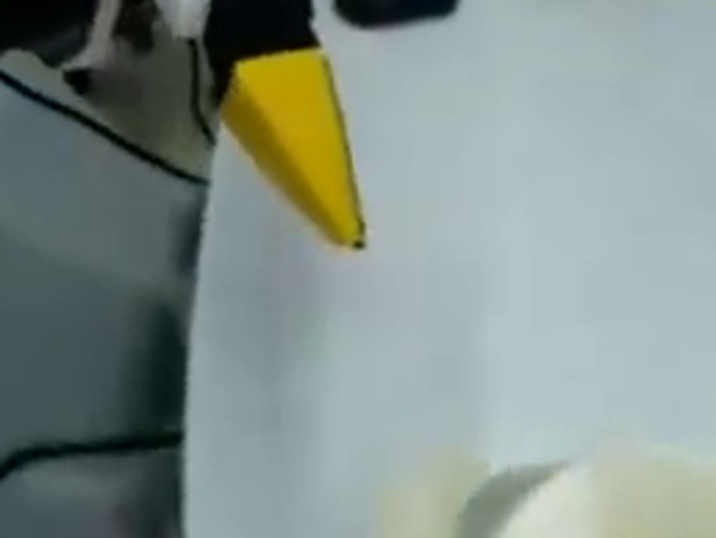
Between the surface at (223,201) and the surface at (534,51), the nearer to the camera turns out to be the surface at (223,201).
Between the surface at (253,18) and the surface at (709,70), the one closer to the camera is the surface at (253,18).
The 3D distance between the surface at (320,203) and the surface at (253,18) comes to 0.046 m.
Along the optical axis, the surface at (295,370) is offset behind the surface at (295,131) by 0.198 m.
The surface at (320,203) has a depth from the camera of 0.132 m.
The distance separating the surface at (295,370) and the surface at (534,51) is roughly 0.305 m.
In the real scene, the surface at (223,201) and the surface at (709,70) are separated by 0.419 m, point to point.
